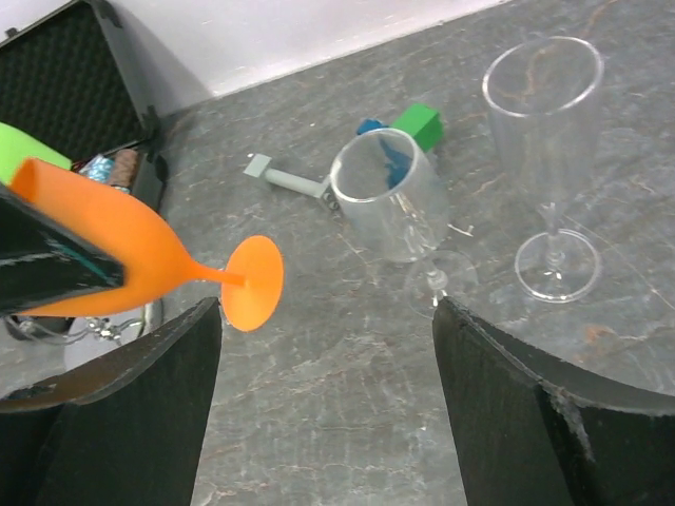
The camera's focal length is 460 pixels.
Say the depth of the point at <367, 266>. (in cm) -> approx. 46.5 centimetres
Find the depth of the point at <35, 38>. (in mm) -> approx. 673 millimetres
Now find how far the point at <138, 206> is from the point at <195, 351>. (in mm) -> approx. 181 millimetres
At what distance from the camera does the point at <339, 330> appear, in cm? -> approx. 44.3 centimetres
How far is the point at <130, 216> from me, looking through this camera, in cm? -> approx. 25.8 centimetres
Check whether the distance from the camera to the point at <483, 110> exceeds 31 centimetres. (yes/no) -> yes
